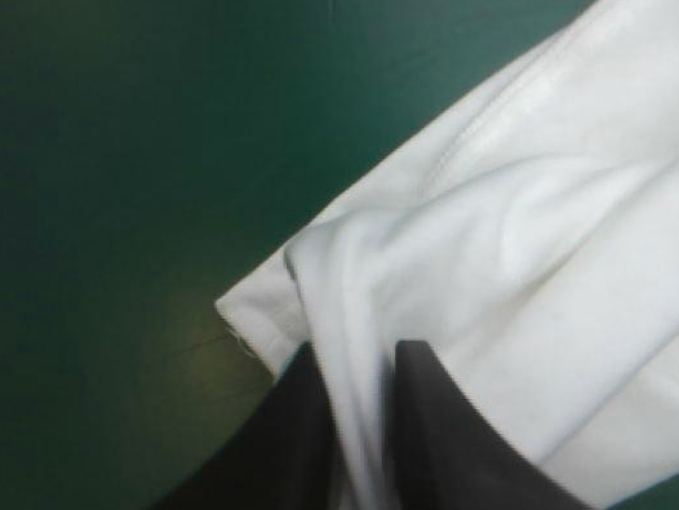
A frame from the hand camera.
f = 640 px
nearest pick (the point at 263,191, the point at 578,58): the point at 578,58
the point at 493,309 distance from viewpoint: 170 mm
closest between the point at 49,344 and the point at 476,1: the point at 476,1
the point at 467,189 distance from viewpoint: 174 mm
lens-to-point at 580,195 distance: 169 mm
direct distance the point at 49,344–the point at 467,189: 156 mm
